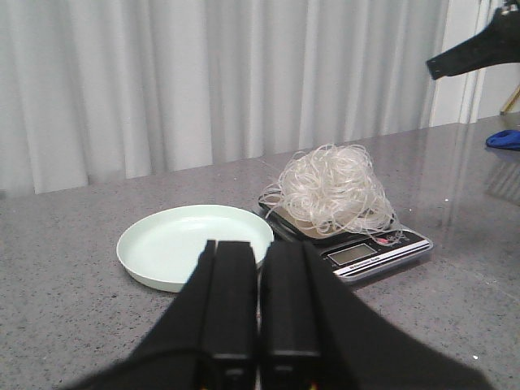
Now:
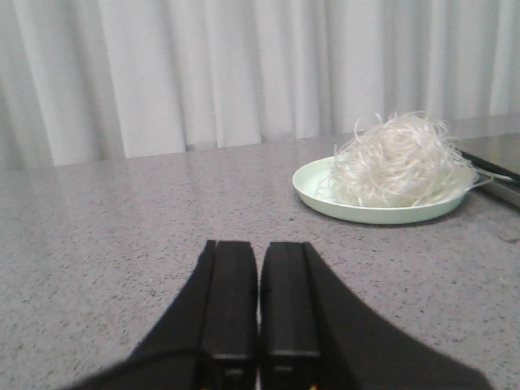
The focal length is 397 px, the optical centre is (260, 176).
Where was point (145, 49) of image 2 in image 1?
out of view
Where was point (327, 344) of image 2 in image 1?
on the gripper
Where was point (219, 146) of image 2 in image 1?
[36, 192]
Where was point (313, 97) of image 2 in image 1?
[141, 138]
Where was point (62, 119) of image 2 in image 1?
out of view
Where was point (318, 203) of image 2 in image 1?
[141, 279]
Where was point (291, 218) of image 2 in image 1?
[114, 296]
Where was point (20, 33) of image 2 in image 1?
out of view
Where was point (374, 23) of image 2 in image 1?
[197, 70]
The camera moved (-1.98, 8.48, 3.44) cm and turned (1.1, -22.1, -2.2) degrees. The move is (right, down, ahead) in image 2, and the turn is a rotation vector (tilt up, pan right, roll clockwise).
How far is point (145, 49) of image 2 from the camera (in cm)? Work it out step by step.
Match in image 1: out of view, so can't triangulate
Depth ≈ 64.5 cm
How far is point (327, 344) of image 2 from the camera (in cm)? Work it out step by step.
Match in image 1: it moves with the camera, so can't triangulate
Depth ≈ 7.2 cm
